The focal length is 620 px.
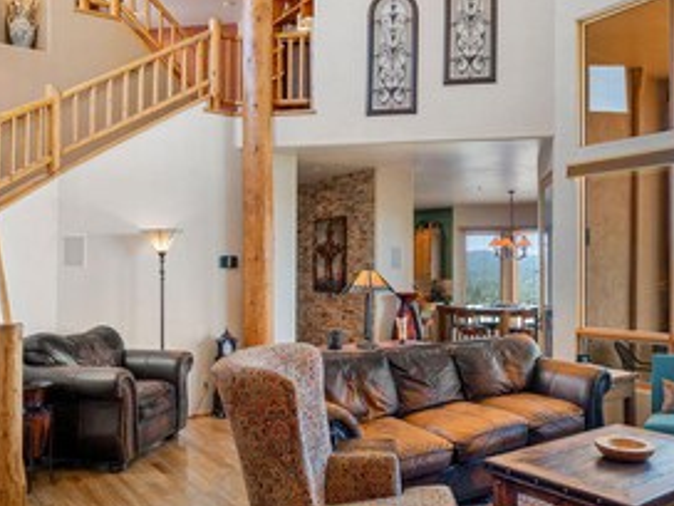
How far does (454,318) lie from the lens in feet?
27.9

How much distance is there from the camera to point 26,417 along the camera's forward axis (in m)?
4.14

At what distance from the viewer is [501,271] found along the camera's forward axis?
483 inches

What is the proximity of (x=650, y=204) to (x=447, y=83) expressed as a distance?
223 centimetres

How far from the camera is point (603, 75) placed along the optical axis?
5509mm

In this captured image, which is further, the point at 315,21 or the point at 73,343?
the point at 315,21

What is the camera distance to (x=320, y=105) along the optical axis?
6.49 meters

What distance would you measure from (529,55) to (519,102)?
1.46ft

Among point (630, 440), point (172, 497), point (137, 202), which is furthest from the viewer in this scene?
point (137, 202)

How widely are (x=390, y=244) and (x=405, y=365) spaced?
156 inches

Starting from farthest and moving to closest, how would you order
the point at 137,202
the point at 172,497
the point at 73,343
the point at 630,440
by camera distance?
the point at 137,202
the point at 73,343
the point at 172,497
the point at 630,440

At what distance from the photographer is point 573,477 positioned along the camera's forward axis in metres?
2.75

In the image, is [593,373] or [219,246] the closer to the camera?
[593,373]

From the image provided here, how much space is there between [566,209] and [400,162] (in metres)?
2.59

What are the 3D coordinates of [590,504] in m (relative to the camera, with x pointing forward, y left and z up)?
(2.57, -1.09, -1.08)

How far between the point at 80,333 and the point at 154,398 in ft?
3.74

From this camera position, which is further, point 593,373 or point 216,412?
point 216,412

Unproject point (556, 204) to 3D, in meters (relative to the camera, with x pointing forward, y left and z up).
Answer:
(5.70, -2.06, 0.44)

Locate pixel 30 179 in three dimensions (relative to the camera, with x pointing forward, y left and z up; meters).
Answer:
(5.57, 2.63, 0.63)

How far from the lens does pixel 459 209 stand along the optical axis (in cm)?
1232

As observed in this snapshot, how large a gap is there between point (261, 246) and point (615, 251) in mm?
3309

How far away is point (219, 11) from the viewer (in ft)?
36.3

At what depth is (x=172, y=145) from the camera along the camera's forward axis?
6.29 m
